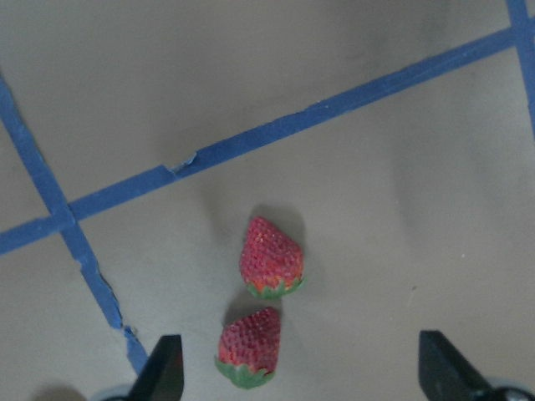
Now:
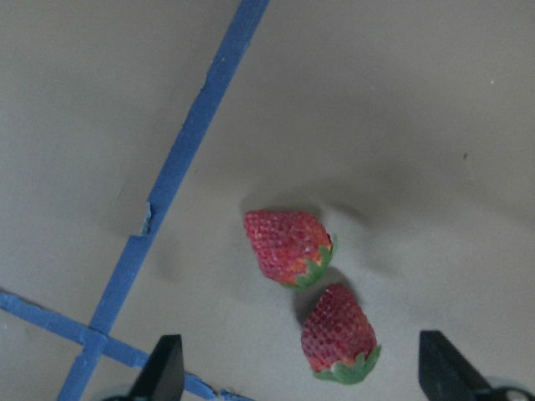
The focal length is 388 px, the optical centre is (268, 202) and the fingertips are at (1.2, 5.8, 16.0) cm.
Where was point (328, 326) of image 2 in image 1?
[255, 335]
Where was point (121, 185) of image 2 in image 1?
[188, 127]
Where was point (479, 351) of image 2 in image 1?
out of view
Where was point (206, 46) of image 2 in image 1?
[323, 89]
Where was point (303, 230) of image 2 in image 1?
[293, 259]
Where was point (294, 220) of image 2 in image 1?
[292, 248]
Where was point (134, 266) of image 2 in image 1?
[145, 187]
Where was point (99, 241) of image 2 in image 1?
[135, 150]
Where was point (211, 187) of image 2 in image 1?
[247, 179]
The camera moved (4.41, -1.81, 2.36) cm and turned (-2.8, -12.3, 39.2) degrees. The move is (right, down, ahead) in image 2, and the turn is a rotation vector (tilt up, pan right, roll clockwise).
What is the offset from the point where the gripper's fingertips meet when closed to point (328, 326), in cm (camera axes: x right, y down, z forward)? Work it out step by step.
Same point in image 1: (255, 335)
Lens distortion: small
With the camera's turn undone = (255, 335) rotated by (2.8, 12.3, -39.2) degrees = (416, 270)
Disparity in x = 416 - 328 = 88 px
Pixels from centre = 416 - 268 = 148 px
Depth = (focal length * move right - pixels from centre * move ahead) / disparity = (388 * 4.41 - 148 * 2.36) / 88 = (1711.08 - 349.28) / 88 = 1361.8 / 88 = 15.5 cm
Right of the camera = (x - centre x) * depth / focal length = (328 - 268) * 15.5 / 388 = 2.4 cm
Down from the camera = (y - centre y) * depth / focal length = (326 - 202) * 15.5 / 388 = 5.0 cm
Offset = (right, down, depth) - fingertips = (2.4, 5.0, 15.5) - (1.2, 5.8, 16.0) = (1.2, -0.8, -0.5) cm
Between the fingers? yes
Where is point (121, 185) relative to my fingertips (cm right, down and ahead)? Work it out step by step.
Same point in image 1: (188, 127)
Lens distortion: small
With the camera's turn undone = (188, 127) rotated by (2.8, 12.3, -39.2) degrees = (231, 150)
Disparity in x = 231 - 121 = 110 px
Pixels from centre = 231 - 268 = -37 px
Depth = (focal length * move right - pixels from centre * move ahead) / disparity = (388 * 4.41 - (-37) * 2.36) / 110 = (1711.08 - (-87.32)) / 110 = 1798.4 / 110 = 16.3 cm
Right of the camera = (x - centre x) * depth / focal length = (121 - 268) * 16.3 / 388 = -6.2 cm
Down from the camera = (y - centre y) * depth / focal length = (185 - 202) * 16.3 / 388 = -0.7 cm
Offset = (right, down, depth) - fingertips = (-6.2, -0.7, 16.3) - (1.2, 5.8, 16.0) = (-7.4, -6.5, 0.3) cm
Between the fingers? no
